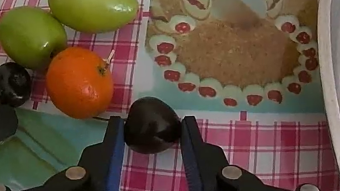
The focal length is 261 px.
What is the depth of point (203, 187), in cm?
7.5
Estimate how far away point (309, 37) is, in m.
0.138
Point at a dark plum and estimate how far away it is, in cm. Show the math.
Location: (151, 126)
Opposite edges: (152, 97), (152, 154)
Size in the image = 154 - 97 = 57 px
Physical size ≈ 2.7 cm
Distance from the camera = focal length · physical size / size in the image = 261 · 2.7 / 57 = 12.4 cm
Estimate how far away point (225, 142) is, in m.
0.125
